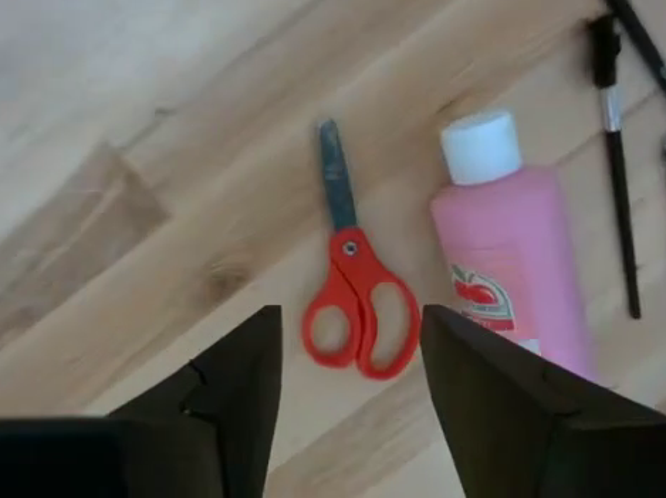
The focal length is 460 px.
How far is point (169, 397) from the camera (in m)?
0.063
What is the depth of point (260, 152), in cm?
19.1
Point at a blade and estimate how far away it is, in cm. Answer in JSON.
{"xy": [340, 200], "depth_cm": 20.0}
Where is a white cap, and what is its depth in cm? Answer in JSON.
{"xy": [479, 136], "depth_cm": 17.2}
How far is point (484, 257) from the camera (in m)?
0.179
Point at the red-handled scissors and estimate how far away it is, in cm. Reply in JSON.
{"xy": [357, 273], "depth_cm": 21.0}
